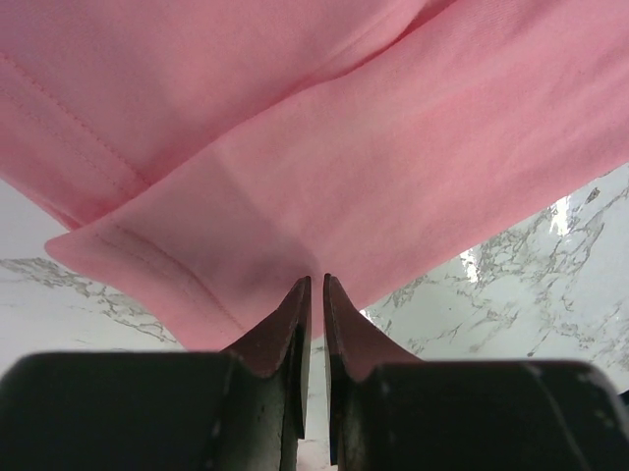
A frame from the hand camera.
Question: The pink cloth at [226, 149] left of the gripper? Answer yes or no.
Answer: yes

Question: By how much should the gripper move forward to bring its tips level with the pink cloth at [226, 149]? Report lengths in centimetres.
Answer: 1.4

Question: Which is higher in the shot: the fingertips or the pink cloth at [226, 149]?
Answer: the pink cloth at [226, 149]

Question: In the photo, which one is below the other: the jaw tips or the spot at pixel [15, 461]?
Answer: the spot at pixel [15, 461]

